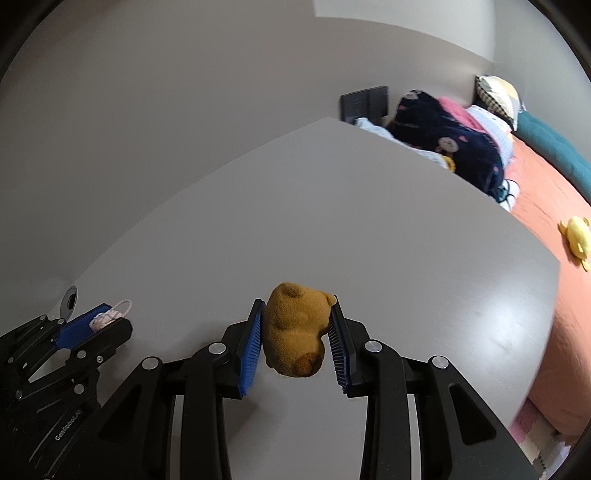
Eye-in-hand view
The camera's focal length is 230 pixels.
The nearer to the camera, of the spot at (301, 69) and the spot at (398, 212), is the spot at (398, 212).
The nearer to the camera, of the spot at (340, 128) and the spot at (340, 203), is the spot at (340, 203).
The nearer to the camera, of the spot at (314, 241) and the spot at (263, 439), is the spot at (263, 439).
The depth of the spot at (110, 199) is 24.2 cm.
